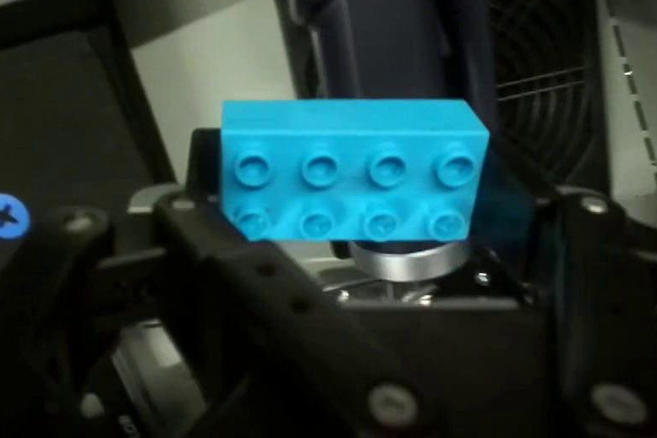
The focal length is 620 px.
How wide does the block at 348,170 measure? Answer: 3.5 cm or so.
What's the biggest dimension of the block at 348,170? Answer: 6.2 cm.
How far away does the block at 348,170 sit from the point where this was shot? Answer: Roughly 14.8 cm.
